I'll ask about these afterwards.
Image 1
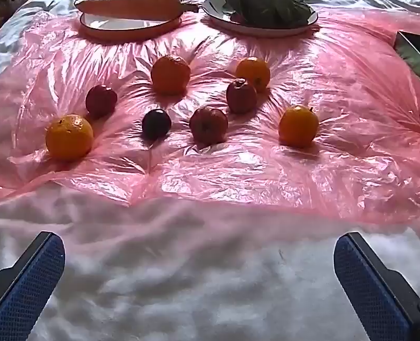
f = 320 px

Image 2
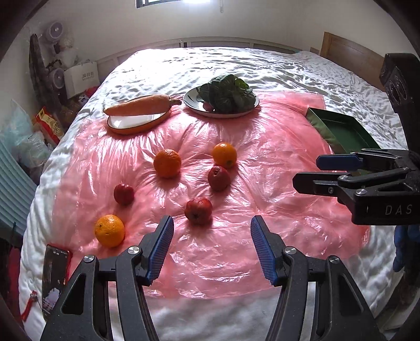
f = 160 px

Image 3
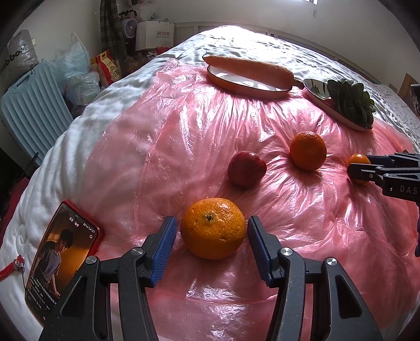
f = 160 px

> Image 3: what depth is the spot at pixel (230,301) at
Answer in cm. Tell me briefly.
8.0 cm, roughly.
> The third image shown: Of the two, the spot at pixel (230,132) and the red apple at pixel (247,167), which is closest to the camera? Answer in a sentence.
The red apple at pixel (247,167) is closer to the camera.
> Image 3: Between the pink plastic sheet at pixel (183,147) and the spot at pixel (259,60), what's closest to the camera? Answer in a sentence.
It's the pink plastic sheet at pixel (183,147).
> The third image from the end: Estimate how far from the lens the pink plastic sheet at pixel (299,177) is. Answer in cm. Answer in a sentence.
It's roughly 23.6 cm from the lens.
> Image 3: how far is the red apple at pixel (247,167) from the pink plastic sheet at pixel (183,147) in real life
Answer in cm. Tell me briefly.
Around 6.1 cm, point to point.
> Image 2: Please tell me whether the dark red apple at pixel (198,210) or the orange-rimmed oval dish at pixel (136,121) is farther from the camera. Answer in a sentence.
The orange-rimmed oval dish is more distant.
